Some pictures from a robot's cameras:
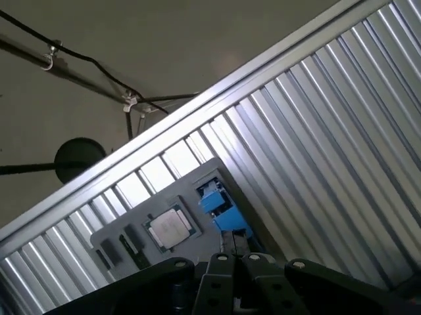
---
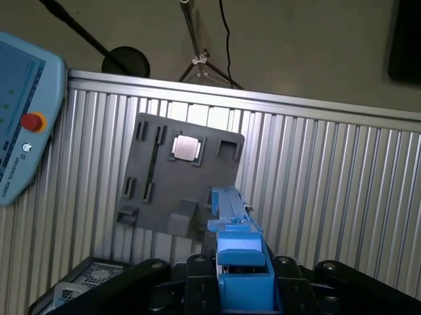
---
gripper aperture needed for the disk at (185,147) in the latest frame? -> 51 mm
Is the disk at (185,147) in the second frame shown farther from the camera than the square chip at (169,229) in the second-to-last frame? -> yes
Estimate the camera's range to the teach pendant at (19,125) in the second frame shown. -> 466 mm
